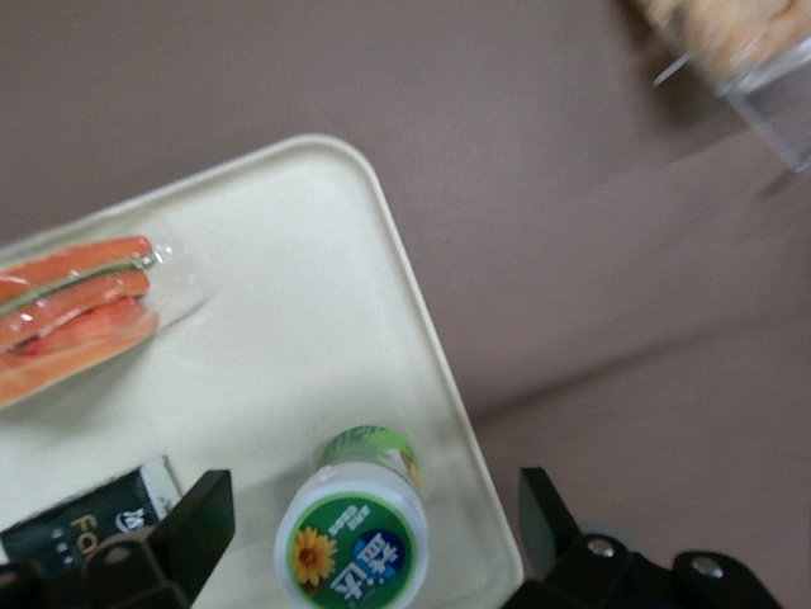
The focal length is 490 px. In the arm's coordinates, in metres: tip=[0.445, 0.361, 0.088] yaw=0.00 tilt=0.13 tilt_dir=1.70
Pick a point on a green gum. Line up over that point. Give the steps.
Green gum: pixel (354, 529)
Going straight down, the gripper lands at: (396, 408)
Gap right in the picture ≈ -0.011 m
Gap up in the picture ≈ -0.024 m
Picture right, in the arm's axes = (cos(yaw), sin(yaw)) = (cos(0.00), sin(0.00)) = (1.000, 0.000)
Picture up, in the arm's axes = (-sin(yaw), cos(yaw)) = (0.000, 1.000)
Move = gap right × picture right + gap up × picture up = -0.011 × (1.000, 0.000) + (-0.024) × (0.000, 1.000) = (-0.011, -0.024) m
New position = tip + move = (0.445, 0.361) + (-0.011, -0.024) = (0.434, 0.337) m
Length of the move = √((-0.011)² + (-0.024)²) = 0.026 m
Already lined up (within 0.02 m)? 0.026 ≥ 0.02, so no
